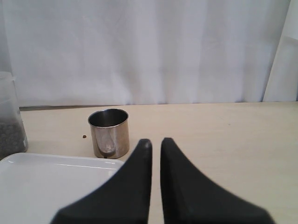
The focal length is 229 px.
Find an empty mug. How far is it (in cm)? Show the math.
Position in the image: (108, 133)
Endpoints: (91, 134), (128, 133)
Size in the image = √((128 - 91)² + (134 - 133)²) = 37 px
Actual size ≈ 7.7 cm
Distance from the camera = focal length · actual size / size in the image = 229 · 7.7 / 37 = 47.7 cm
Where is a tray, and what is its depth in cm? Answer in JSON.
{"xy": [47, 187], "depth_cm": 41.5}
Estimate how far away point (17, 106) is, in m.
0.49
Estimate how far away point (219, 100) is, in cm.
74.1
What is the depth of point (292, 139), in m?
0.54
